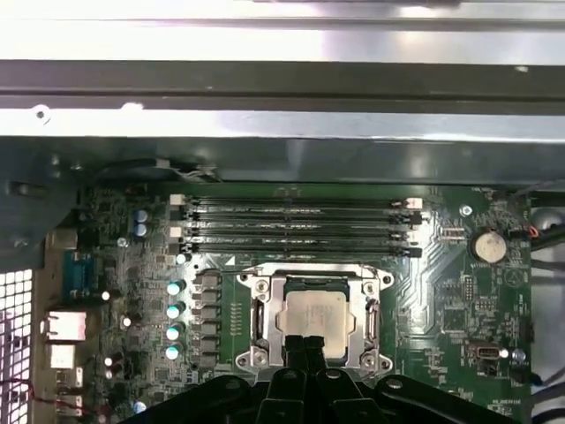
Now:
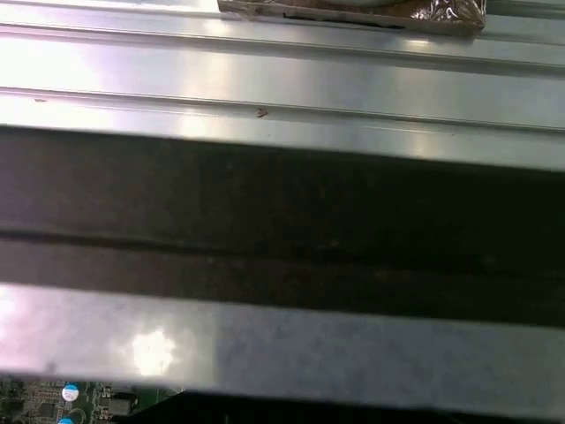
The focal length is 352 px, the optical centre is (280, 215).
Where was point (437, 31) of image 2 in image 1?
out of view
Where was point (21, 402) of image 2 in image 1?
[137, 300]
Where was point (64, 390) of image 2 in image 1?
[169, 287]
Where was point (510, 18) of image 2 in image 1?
out of view
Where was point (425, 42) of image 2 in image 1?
[420, 9]
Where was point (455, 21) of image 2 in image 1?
out of view
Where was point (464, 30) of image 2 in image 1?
out of view
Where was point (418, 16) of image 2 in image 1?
out of view
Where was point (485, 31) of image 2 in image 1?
out of view
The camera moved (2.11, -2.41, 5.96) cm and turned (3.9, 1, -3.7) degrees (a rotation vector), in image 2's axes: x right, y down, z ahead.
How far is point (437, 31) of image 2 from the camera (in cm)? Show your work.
Match in image 1: out of view, so can't triangulate
Estimated depth: about 20.8 cm
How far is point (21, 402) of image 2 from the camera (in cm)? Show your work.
Match in image 1: (137, 300)
Lens distortion: small
With the camera's turn undone = (137, 300) rotated by (-3.9, -1, 3.7) degrees = (121, 317)
Parallax in x = 121 - 21 = 100 px
Pixels from centre = 121 - 280 = -159 px
Depth = (focal length * move right - pixels from centre * move ahead) / parallax = (352 * 2.11 - (-159) * 5.96) / 100 = (742.72 - (-947.64)) / 100 = 1690.36 / 100 = 16.9 cm
